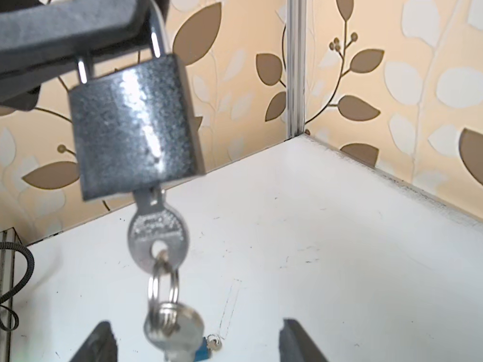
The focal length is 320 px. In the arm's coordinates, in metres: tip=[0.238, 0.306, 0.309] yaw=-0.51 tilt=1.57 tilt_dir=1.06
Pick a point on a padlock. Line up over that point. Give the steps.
Padlock: at (138, 125)
Where the gripper would land: (194, 338)
Error right in the picture ≈ -0.007 m
Error up in the picture ≈ 0.010 m
Picture right, in the arm's axes = (cos(yaw), sin(yaw)) = (cos(-0.51), sin(-0.51)) = (0.873, -0.488)
Picture up, in the arm's axes = (-sin(yaw), cos(yaw)) = (0.488, 0.873)
Move = error right × picture right + error up × picture up = -0.007 × (0.873, -0.488) + 0.010 × (0.488, 0.873) = (-0.001, 0.012) m
New position = tip + move = (0.238, 0.306) + (-0.001, 0.012) = (0.237, 0.318) m
Distance to move = √((-0.001)² + 0.012²) = 0.012 m
Lined up before moving (within 0.02 m)? 0.012 < 0.02, so yes
